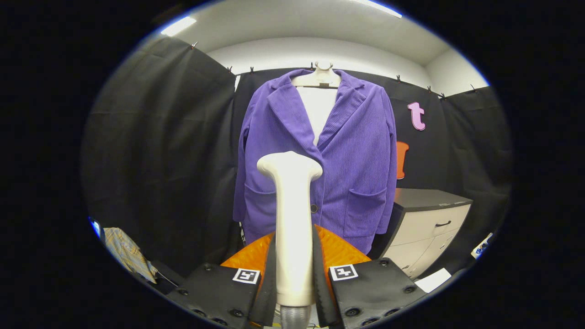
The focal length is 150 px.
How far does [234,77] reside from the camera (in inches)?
39.00

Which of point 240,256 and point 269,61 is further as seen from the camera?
point 269,61

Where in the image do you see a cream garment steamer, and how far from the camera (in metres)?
[293, 214], 0.129 metres

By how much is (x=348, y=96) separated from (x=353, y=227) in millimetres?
370

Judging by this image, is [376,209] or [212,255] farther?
[212,255]

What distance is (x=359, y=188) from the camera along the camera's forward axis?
0.32 metres

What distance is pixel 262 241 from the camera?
11.2 cm

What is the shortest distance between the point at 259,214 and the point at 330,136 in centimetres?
26.4

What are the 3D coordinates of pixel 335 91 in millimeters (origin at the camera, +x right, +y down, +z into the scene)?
(105, -244, 342)

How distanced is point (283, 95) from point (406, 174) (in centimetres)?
101.5

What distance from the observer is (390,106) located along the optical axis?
33.6 centimetres

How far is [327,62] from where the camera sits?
341 mm

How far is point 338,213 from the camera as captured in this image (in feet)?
1.02

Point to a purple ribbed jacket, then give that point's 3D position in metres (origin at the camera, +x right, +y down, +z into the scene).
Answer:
(352, 151), at (0.127, -0.051, 0.321)

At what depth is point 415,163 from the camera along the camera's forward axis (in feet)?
2.77

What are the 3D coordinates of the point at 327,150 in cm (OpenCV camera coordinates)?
(6.7, -5.1, 31.9)

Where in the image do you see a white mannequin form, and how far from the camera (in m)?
(317, 107), 0.342 m

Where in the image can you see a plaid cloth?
(126, 251)

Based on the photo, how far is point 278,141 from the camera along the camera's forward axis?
1.111ft

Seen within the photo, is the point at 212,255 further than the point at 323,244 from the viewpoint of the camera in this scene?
Yes

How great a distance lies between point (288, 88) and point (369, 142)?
26.2 centimetres

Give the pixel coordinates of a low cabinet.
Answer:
(431, 221)
